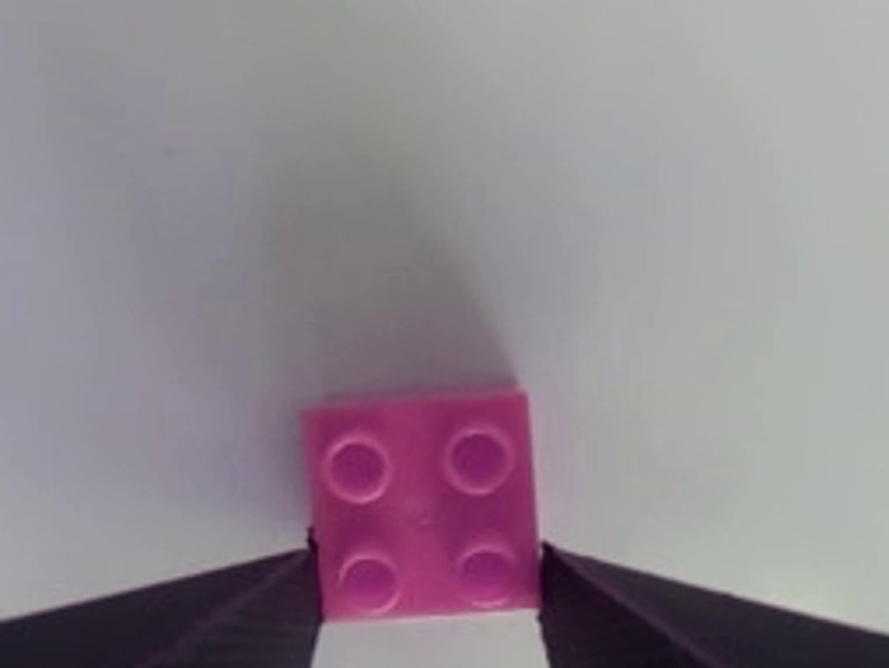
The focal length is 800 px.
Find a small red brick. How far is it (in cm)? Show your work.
Pixel: (425, 484)
Endpoints: (413, 393), (430, 616)
Apparent size = √((430 - 413)² + (616 - 393)²) = 224 px
True size ≈ 3.4 cm
Depth = focal length × true size / apparent size = 800 × 3.4 / 224 = 12.1 cm
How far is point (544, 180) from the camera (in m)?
0.123
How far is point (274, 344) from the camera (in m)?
0.125
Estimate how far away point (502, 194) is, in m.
0.123
